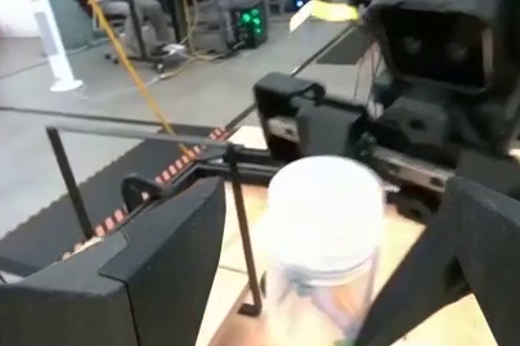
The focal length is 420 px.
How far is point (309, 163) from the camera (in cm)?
12.0
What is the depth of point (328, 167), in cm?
11.9
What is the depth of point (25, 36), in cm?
564.1
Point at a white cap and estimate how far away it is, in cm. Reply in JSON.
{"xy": [326, 192], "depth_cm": 11.3}
